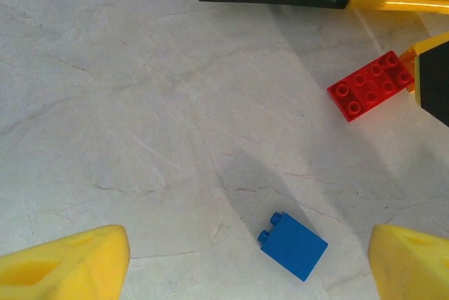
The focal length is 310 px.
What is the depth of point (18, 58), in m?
0.27
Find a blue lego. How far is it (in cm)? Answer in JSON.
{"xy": [290, 242], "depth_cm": 22.1}
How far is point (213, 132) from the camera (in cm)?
25.2
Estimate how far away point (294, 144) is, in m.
0.25
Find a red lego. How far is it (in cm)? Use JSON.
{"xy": [380, 79], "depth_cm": 24.1}
